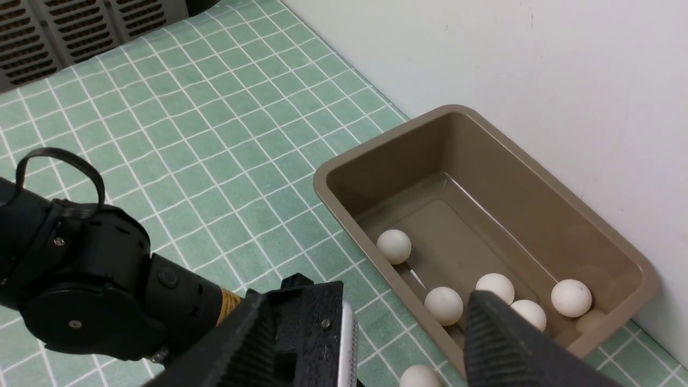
> I'd like the distance from the camera to the spot at pixel 373,153. In cm, please.
The depth at the spot at pixel 373,153 is 55.1 centimetres.
> Is the distance from the camera to the spot at pixel 234,122 greater than the distance to the spot at pixel 588,178? Write 1 for yes and 0 for no.
1
> Compared with the spot at pixel 536,212, is the spot at pixel 323,105 closer to the camera? Write 1 for yes and 0 for no.
0
> Does the gap between the lens and the spot at pixel 389,174 exceed 29 centimetres? Write 1 for yes and 0 for no.
1
> Camera distance of the spot at pixel 493,184? In cm, please.
The spot at pixel 493,184 sits 58.4 centimetres from the camera.
> Now find how far the spot at pixel 536,212 is from the spot at pixel 588,178. In cm, please.
A straight line from the spot at pixel 588,178 to the spot at pixel 536,212 would be 6.8 centimetres long.
